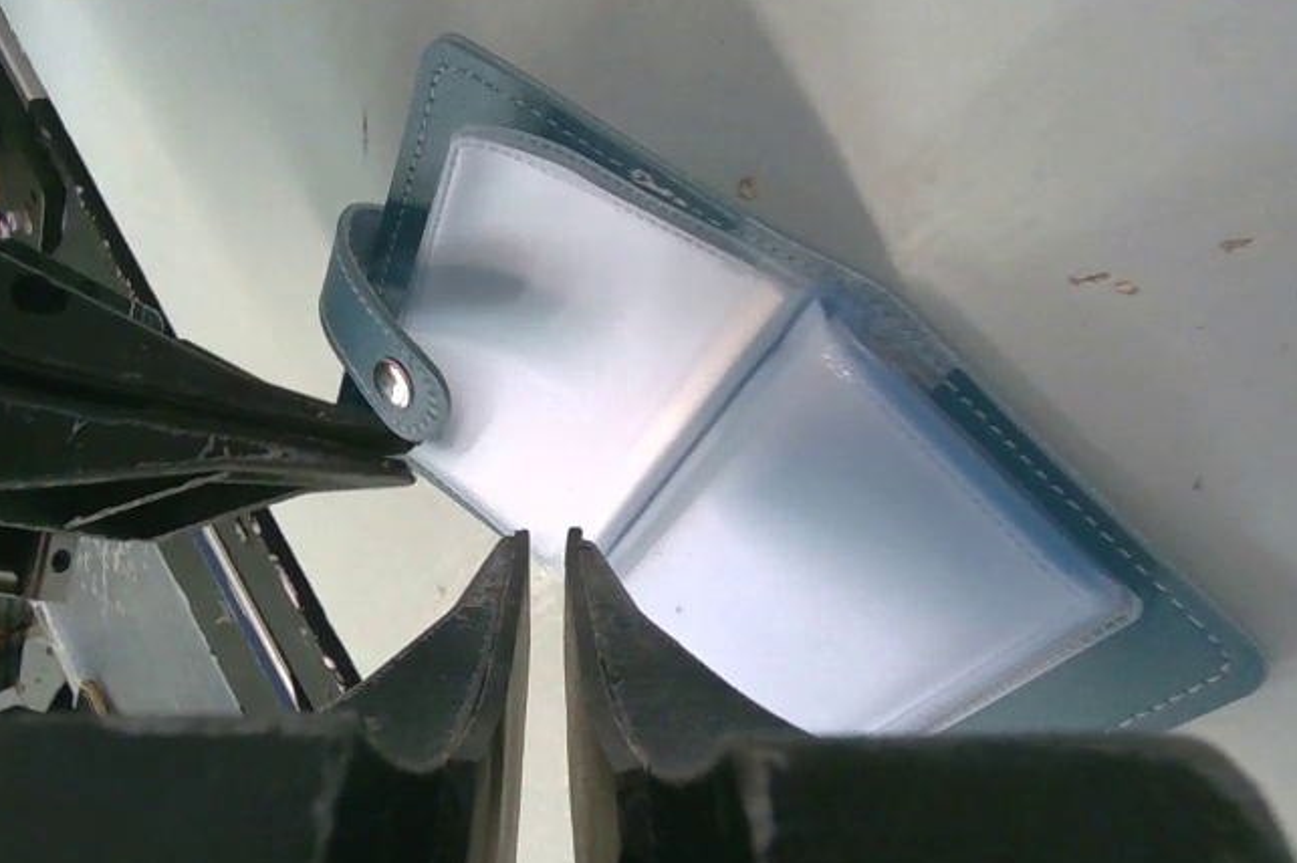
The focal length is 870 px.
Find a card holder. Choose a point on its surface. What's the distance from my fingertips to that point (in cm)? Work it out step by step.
Where the fingertips would meet: pixel (544, 554), depth ~ 14.9 cm
Card holder: pixel (692, 396), depth ~ 15.0 cm
Ahead = object depth - fingertip depth = 15.0 - 14.9 = 0.1 cm
Right of the fingertips ~ 2.5 cm
Down from the fingertips ~ -2.7 cm
Distance = sqrt(ahead**2 + right**2 + down**2) = sqrt(0.1**2 + 2.5**2 + (-2.7)**2) = 3.7 cm
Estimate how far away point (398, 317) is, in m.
0.161
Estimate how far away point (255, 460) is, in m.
0.179
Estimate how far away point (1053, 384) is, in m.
0.127
